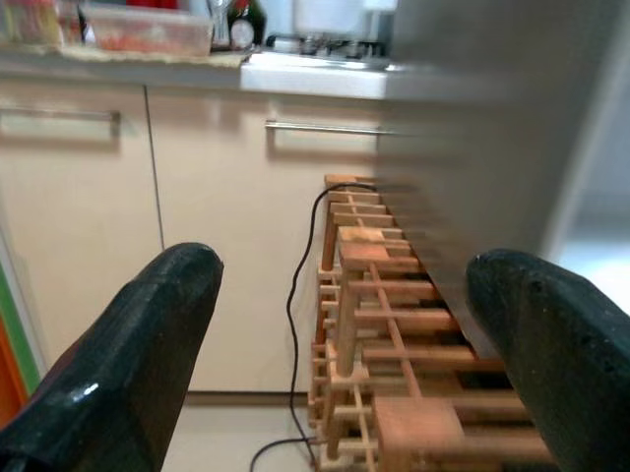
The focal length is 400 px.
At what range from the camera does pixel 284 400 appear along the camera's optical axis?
0.888m

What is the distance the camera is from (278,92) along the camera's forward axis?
2.006ft

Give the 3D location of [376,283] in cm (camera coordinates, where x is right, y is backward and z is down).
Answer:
(6.0, -39.1, 5.1)

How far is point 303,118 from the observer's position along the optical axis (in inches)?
24.82

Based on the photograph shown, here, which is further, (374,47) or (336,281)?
(374,47)

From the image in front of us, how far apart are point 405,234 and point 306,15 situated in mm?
637

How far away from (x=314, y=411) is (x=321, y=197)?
46.1 cm

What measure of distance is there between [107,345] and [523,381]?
8.0 centimetres

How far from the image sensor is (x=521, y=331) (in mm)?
81

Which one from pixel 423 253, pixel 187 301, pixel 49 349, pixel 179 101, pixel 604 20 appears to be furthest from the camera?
pixel 49 349

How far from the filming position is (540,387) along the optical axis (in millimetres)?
76

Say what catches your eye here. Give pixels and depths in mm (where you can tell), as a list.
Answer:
- black cable (292, 324)
- wooden rack (384, 295): 374 mm

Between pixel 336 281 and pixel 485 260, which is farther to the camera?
pixel 336 281

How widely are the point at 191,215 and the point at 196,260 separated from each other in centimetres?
63.0

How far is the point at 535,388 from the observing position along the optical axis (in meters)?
0.078

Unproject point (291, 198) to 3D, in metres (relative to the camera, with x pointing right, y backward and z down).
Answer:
(-0.041, -0.683, -0.058)

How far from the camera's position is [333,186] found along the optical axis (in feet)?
2.115

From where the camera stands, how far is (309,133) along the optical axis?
639 mm
